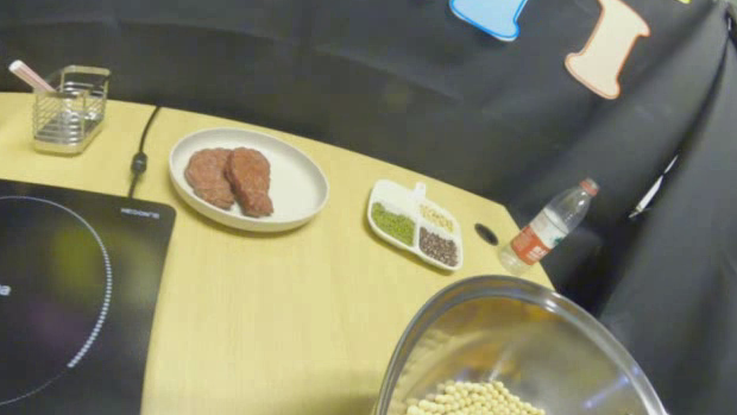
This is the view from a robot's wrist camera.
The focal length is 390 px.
Prompt: distance camera the plate at (294, 199)
Response: 0.499 meters.

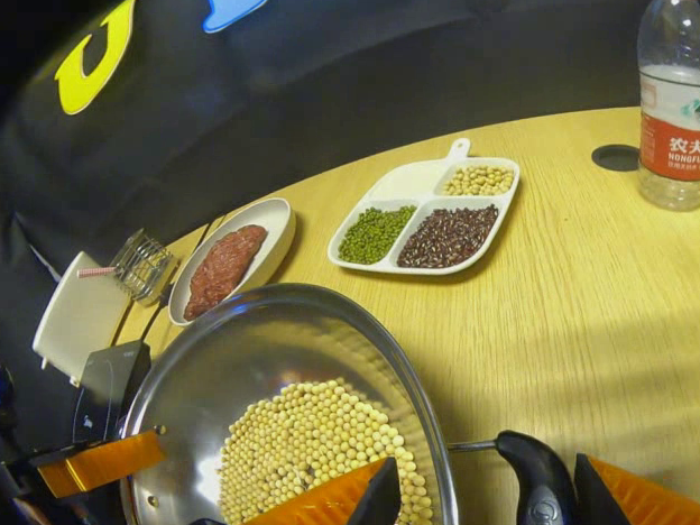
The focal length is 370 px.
Prompt: distance camera the pot at (259, 355)
Response: 0.257 meters.

